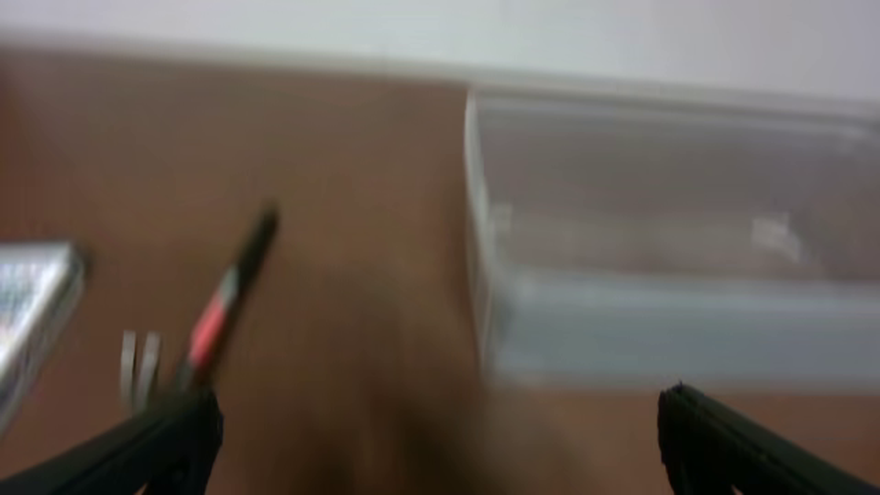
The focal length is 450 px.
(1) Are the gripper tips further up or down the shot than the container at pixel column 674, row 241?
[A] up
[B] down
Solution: B
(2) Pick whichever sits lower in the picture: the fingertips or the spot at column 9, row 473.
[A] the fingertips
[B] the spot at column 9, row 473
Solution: B
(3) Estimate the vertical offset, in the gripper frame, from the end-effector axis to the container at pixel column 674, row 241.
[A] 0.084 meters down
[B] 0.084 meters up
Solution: A
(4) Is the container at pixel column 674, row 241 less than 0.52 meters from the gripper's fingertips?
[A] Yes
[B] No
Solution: A
